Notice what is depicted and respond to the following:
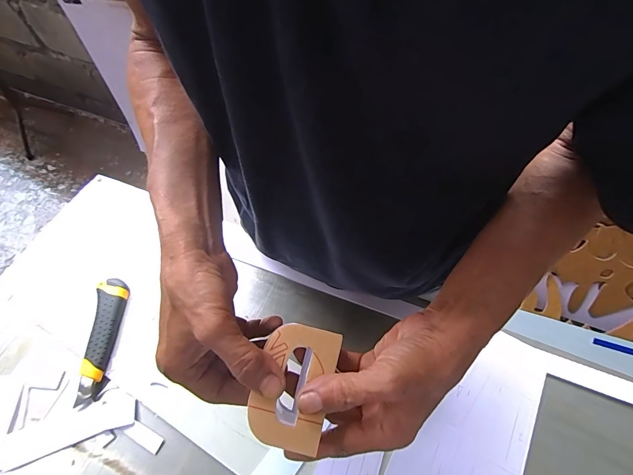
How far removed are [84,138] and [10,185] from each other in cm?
37.0

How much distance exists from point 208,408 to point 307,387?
0.842ft

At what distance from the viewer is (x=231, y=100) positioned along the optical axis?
22.5 cm

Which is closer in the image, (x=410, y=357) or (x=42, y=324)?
(x=410, y=357)

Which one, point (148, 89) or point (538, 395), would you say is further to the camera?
point (538, 395)

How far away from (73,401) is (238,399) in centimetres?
29.1

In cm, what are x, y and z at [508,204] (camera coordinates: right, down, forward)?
(17.5, -3.0, 30.9)

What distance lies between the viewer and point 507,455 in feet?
1.33

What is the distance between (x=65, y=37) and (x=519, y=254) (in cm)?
175.4

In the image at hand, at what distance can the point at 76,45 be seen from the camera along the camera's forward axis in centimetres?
135.5

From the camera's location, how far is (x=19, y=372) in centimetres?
44.0

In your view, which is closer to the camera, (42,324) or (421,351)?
(421,351)

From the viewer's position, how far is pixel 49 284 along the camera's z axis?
501 millimetres

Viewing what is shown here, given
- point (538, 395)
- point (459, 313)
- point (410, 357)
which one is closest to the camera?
point (410, 357)

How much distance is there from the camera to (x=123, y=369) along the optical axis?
441 millimetres

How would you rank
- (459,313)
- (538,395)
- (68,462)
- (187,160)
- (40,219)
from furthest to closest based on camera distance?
1. (40,219)
2. (538,395)
3. (68,462)
4. (187,160)
5. (459,313)

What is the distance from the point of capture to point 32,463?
39.1cm

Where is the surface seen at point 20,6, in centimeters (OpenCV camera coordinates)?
(-113.1, -88.0, 129.0)

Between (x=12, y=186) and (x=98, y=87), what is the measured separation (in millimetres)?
574

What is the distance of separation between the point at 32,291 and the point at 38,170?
4.556ft

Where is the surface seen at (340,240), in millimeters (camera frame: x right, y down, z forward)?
(20, 3, 289)

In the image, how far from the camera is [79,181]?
155.6 cm

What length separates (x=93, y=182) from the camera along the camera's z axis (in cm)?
59.4
